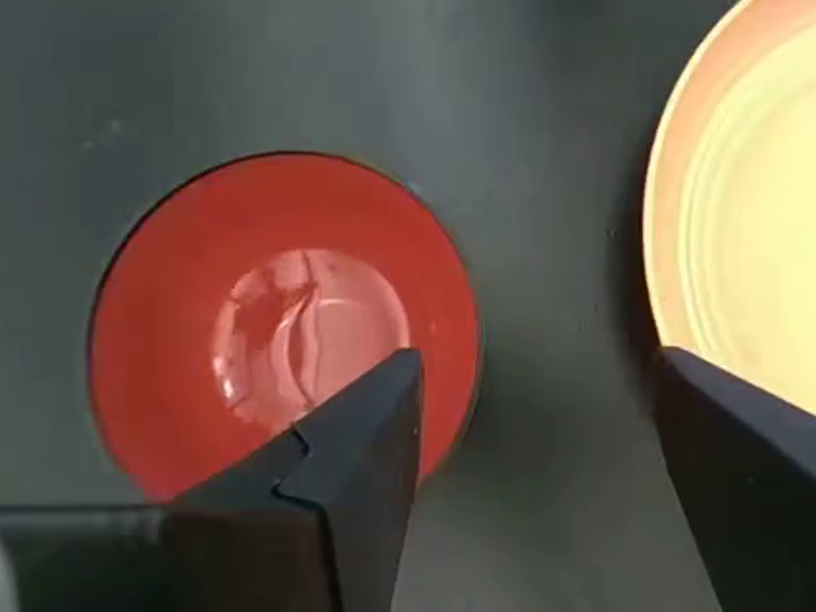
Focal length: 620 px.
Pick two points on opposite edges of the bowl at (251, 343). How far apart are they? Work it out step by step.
Real size ≈ 11.1 cm
Opposite edges: (90, 337), (474, 305)
Size in the image = √((474 − 90)² + (337 − 305)²) = 385 px
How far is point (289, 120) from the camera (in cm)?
26.0
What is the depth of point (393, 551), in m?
0.083
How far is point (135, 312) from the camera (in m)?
0.186
